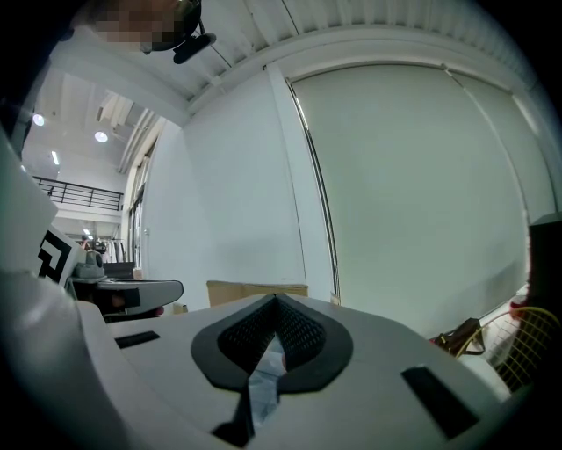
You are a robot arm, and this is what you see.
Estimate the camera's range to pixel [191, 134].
105.2 cm
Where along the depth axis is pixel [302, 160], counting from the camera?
53.2 cm
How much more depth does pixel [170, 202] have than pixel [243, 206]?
37.3 cm
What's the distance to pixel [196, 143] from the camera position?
97.3 cm
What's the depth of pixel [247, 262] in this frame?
63.9 cm
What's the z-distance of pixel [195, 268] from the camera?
80.9 cm
